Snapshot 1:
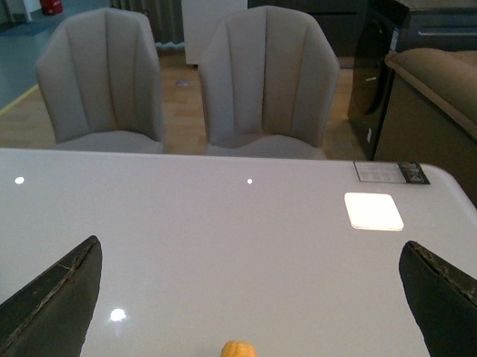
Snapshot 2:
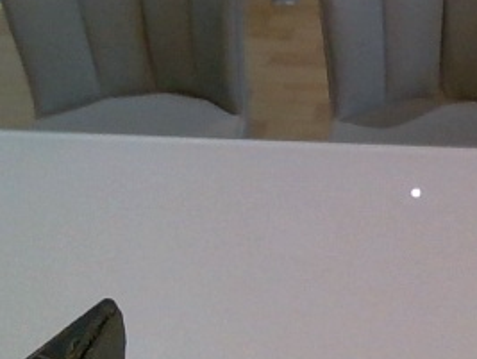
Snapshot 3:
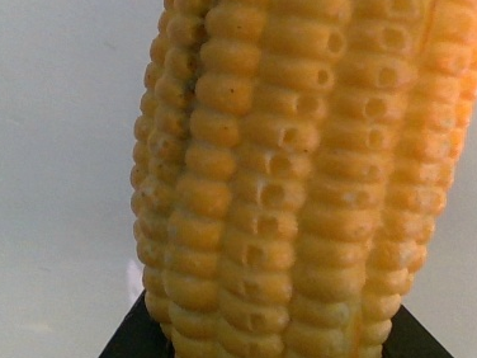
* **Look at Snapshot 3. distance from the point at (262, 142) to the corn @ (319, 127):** 7 mm
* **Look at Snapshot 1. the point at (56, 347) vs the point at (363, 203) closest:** the point at (56, 347)
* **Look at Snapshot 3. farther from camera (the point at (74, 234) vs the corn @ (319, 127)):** the point at (74, 234)
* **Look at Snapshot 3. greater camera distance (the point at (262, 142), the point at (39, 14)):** the point at (39, 14)
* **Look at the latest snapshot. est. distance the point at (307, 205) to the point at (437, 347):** 29 mm
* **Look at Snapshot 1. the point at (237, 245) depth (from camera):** 584 mm
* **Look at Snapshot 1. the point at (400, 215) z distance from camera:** 658 mm
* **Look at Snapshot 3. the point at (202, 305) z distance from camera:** 66 mm
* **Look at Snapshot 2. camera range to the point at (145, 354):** 568 mm
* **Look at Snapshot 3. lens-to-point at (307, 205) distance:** 63 mm
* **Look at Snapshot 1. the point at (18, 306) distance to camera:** 70 mm
